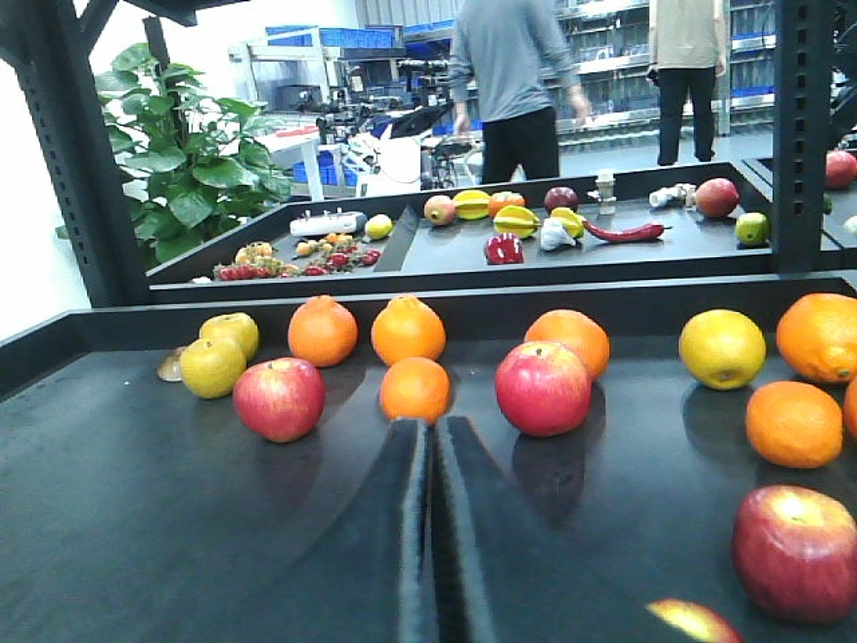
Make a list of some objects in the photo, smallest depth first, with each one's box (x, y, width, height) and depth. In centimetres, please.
1. red apple: [731, 485, 126, 139]; 39.7 cm
2. orange fruit: [746, 380, 98, 89]; 54.2 cm
3. orange fruit: [842, 378, 15, 61]; 57.6 cm
4. red apple: [495, 342, 96, 95]; 62.9 cm
5. orange fruit: [775, 293, 82, 90]; 66.5 cm
6. orange fruit: [379, 356, 72, 69]; 69.0 cm
7. red apple: [233, 358, 92, 84]; 69.4 cm
8. orange fruit: [524, 309, 87, 71]; 73.1 cm
9. orange fruit: [371, 295, 75, 71]; 82.9 cm
10. orange fruit: [288, 295, 71, 72]; 88.2 cm
11. red chili pepper: [582, 221, 88, 21]; 125.8 cm
12. red apple: [695, 178, 44, 40]; 130.9 cm
13. red apple: [825, 150, 32, 39]; 138.6 cm
14. red apple: [544, 186, 36, 26]; 148.7 cm
15. red apple: [423, 194, 34, 31]; 158.6 cm
16. green leafy plant: [95, 43, 196, 225]; 240.6 cm

